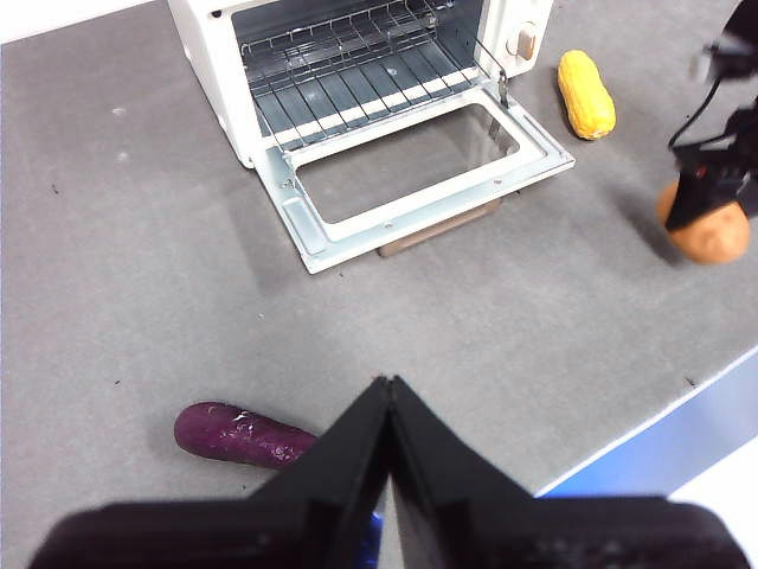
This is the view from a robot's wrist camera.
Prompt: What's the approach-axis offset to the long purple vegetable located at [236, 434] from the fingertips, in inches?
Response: 9.2 inches.

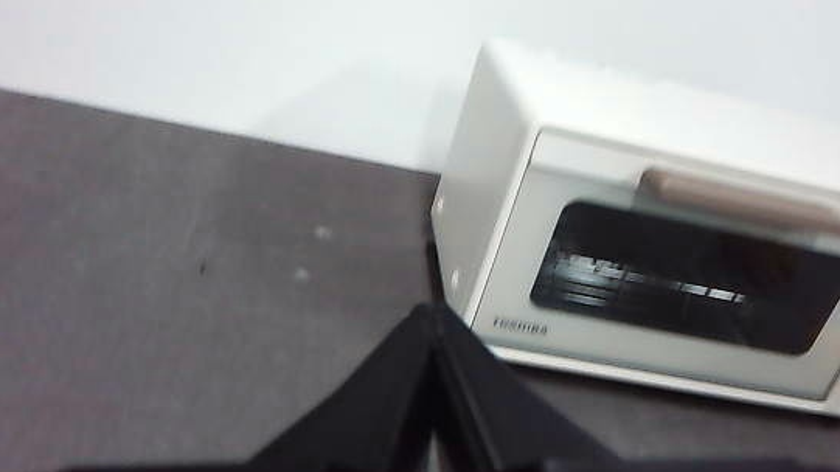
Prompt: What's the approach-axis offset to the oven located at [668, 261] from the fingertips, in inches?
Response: 13.0 inches.

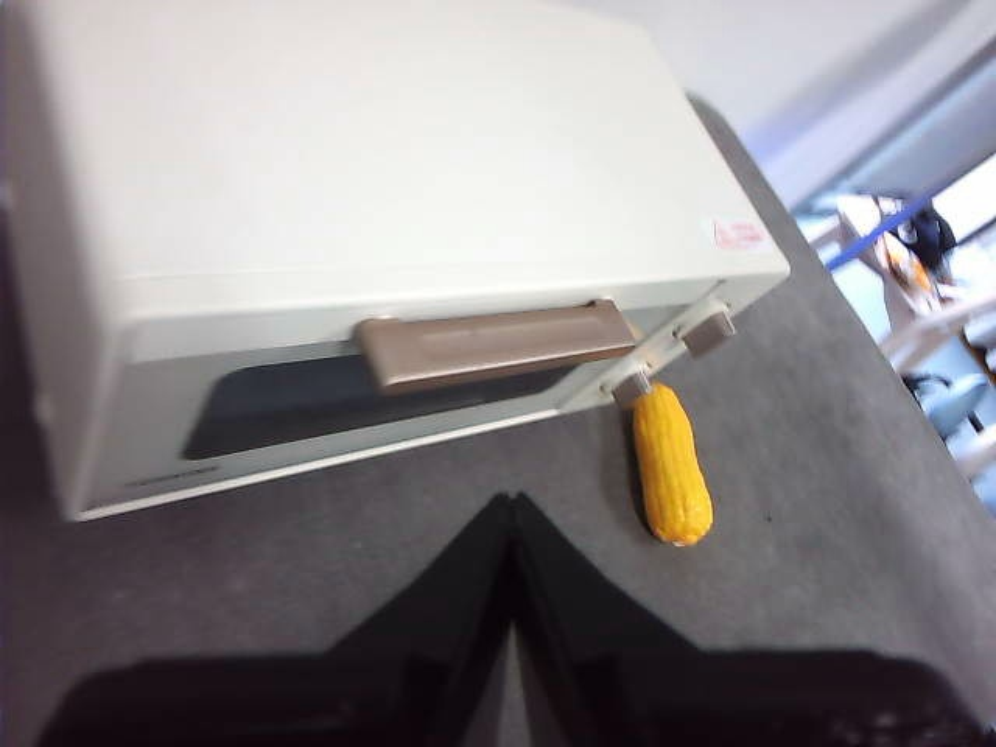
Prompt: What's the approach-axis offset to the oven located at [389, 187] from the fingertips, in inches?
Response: 7.3 inches.

